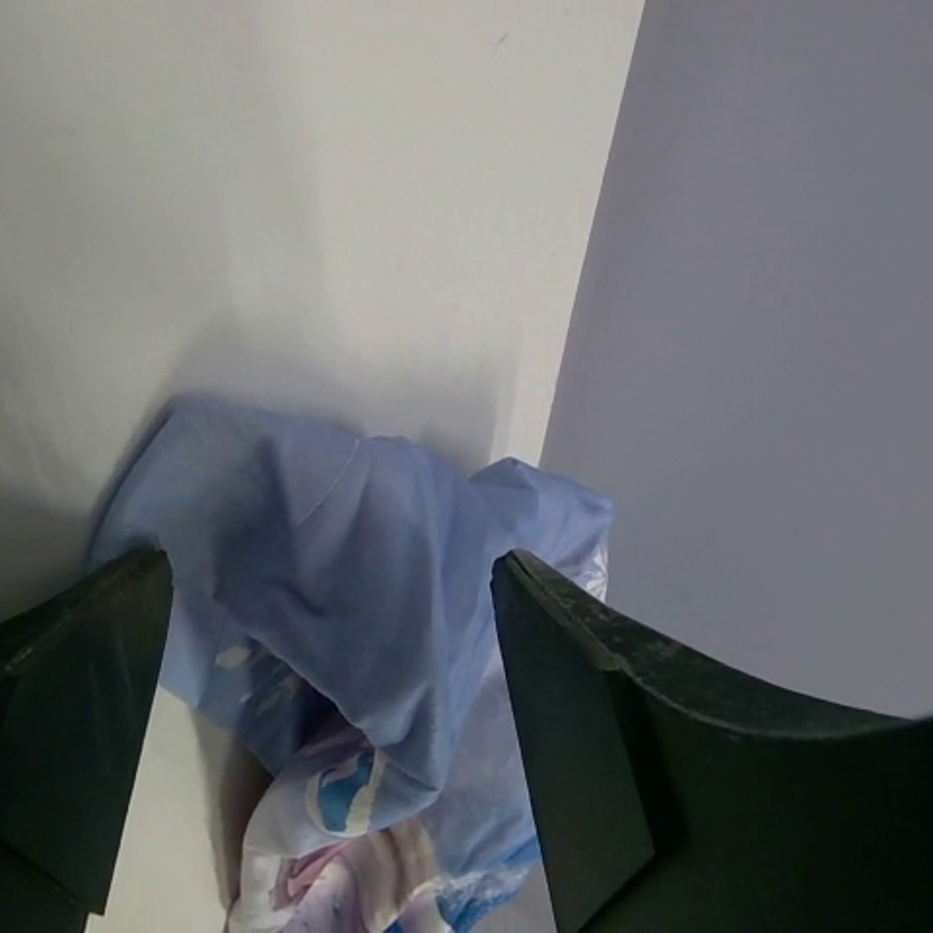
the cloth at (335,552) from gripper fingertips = 0.02 metres
